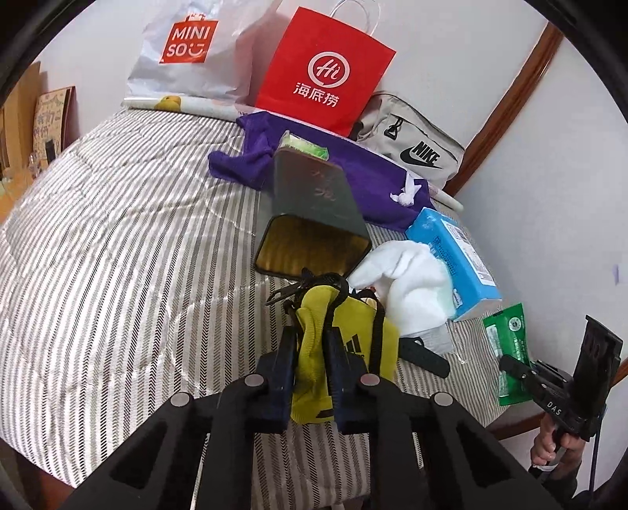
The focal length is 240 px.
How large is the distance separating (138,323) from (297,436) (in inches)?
4.90

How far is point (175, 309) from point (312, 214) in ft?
0.372

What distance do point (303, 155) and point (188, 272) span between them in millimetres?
156

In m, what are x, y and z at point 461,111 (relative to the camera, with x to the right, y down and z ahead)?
(0.489, -0.521, 0.533)

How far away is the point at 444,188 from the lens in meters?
0.762

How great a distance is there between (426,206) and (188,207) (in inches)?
16.15

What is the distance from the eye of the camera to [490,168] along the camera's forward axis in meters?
0.604

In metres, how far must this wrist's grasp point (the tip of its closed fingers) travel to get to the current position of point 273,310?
0.054

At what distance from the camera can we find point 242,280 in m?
0.180

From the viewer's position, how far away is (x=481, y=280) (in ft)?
0.797

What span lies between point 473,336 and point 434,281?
188mm

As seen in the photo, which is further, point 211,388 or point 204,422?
point 211,388

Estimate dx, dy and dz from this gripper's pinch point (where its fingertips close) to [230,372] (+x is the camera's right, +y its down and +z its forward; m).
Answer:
(-0.049, 0.028, 0.005)

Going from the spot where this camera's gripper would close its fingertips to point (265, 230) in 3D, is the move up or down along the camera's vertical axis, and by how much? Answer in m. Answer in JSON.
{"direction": "up", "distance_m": 0.063}

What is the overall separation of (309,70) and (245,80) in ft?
0.416

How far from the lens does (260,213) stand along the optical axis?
0.215 meters

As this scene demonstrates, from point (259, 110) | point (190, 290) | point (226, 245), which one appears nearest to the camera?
point (190, 290)

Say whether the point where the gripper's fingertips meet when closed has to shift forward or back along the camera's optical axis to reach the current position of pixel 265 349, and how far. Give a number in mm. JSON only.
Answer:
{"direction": "forward", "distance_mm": 25}

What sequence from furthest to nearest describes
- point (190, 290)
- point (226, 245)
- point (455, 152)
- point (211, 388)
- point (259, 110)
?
point (455, 152), point (259, 110), point (226, 245), point (190, 290), point (211, 388)

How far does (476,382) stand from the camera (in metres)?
0.223

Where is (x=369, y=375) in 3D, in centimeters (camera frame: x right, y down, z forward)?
(2.1, 3.8, 8.0)

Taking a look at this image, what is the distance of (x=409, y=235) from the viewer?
1.102 ft

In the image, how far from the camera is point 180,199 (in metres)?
0.204

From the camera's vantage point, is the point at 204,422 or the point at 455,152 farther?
the point at 455,152

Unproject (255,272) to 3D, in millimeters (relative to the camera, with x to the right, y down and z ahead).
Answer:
(-43, 0, 189)

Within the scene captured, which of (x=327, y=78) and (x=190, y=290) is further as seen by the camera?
(x=327, y=78)

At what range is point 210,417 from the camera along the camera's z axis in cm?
6.3
